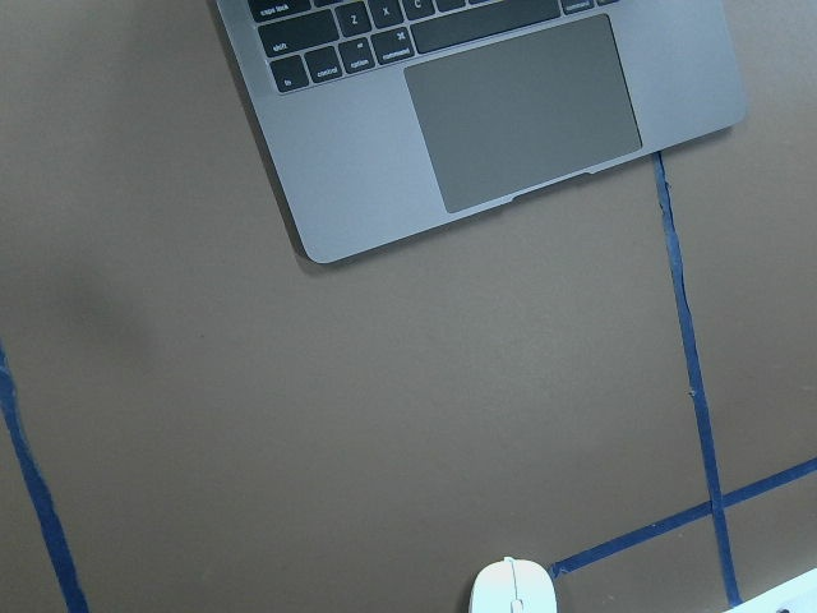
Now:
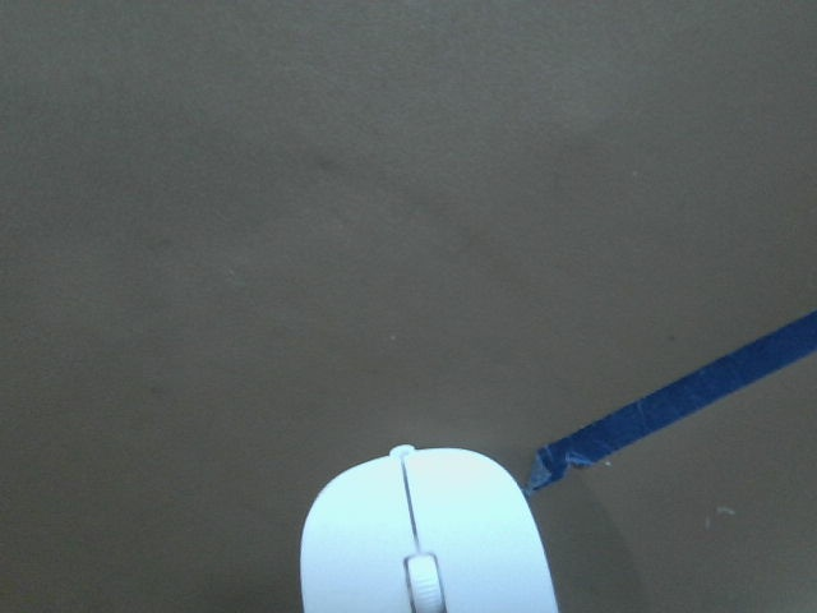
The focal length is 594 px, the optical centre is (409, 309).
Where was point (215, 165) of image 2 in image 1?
[467, 440]
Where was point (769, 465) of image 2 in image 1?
[628, 581]
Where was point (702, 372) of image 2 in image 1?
[612, 542]
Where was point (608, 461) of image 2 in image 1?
[575, 572]
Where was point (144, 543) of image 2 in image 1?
[397, 586]
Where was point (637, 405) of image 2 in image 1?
[588, 551]
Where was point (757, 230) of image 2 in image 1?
[637, 492]
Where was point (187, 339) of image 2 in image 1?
[439, 503]
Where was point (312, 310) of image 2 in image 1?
[486, 499]
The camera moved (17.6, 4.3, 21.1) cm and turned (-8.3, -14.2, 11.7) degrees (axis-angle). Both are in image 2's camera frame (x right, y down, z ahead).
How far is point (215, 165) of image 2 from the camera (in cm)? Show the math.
Match in image 1: (467, 440)
Lens distortion: small
Corrected for the turn = (467, 440) rotated by (8.3, 14.2, -11.7) degrees = (637, 327)
Disparity in x = 637 - 215 = 422 px
Pixels from centre = 637 - 409 = 228 px
Depth = (focal length * move right - pixels from centre * move ahead) / disparity = (594 * 17.6 - 228 * 21.1) / 422 = (10454.4 - 4810.8) / 422 = 5643.6 / 422 = 13.4 cm
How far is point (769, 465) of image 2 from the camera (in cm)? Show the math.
Match in image 1: (628, 581)
Lens distortion: small
Corrected for the turn = (628, 581) rotated by (8.3, 14.2, -11.7) degrees = (848, 445)
Disparity in x = 848 - 769 = 79 px
Pixels from centre = 848 - 409 = 439 px
Depth = (focal length * move right - pixels from centre * move ahead) / disparity = (594 * 17.6 - 439 * 21.1) / 79 = (10454.4 - 9262.9) / 79 = 1191.5 / 79 = 15.1 cm
